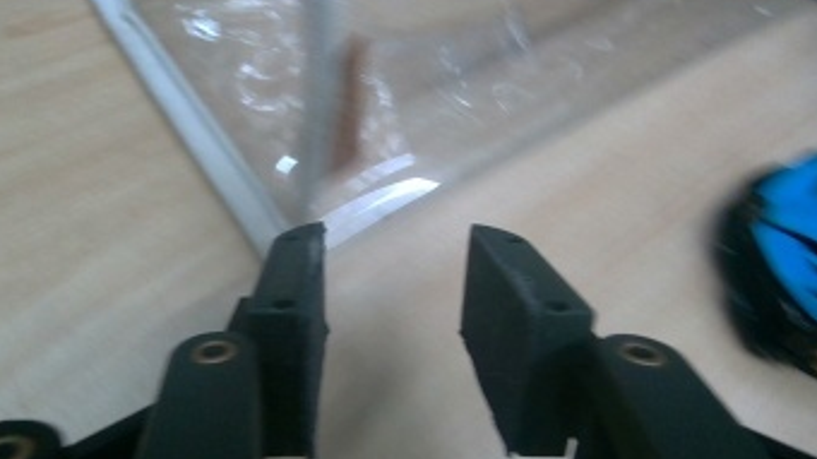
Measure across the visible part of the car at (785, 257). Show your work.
Physical size: about 5.4 cm
Endpoints: (785, 164), (785, 359)
Apparent size = 359 - 164 = 195 px
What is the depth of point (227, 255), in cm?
14.0
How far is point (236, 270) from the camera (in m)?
0.138
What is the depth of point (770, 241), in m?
0.135
